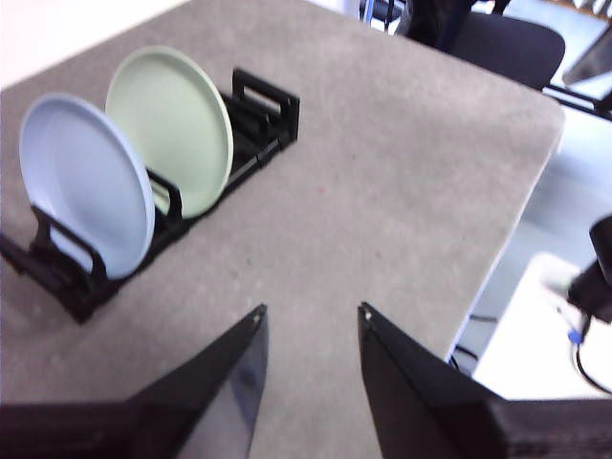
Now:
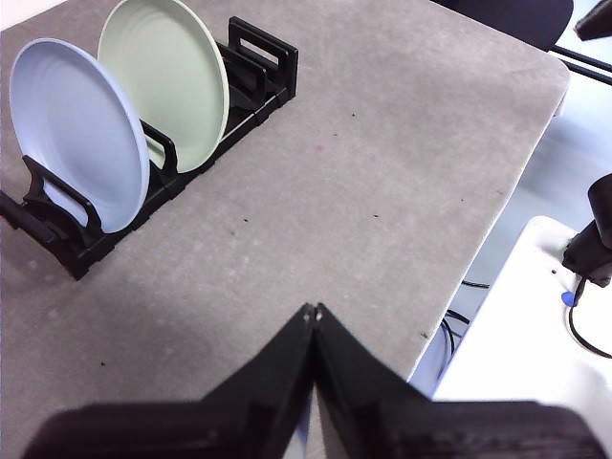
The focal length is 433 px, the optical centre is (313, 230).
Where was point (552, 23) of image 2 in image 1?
[544, 62]
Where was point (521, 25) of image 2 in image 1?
[516, 66]
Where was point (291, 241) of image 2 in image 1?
[294, 282]
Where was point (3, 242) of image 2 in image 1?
[7, 287]
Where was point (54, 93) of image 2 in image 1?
[64, 143]
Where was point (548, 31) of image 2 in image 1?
[541, 70]
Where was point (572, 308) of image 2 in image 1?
[579, 346]
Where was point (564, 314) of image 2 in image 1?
[571, 352]
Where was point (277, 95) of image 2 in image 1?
[280, 140]
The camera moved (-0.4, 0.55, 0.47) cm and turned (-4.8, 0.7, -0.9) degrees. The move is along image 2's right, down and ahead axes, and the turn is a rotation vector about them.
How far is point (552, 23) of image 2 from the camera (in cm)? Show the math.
In image 1: (544, 62)
Lens distortion: small
With the camera's turn undone = (544, 62) rotated by (4.8, -0.7, 0.9) degrees = (549, 24)
Disparity in x = 549 - 552 = -3 px, too small to triangulate
Estimated depth: about 137.6 cm
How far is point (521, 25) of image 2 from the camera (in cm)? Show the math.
In image 1: (516, 66)
Lens distortion: small
With the camera's turn undone = (516, 66) rotated by (4.8, -0.7, 0.9) degrees = (520, 27)
Disparity in y = 27 - 25 = 2 px, too small to triangulate
Estimated depth: about 135.1 cm
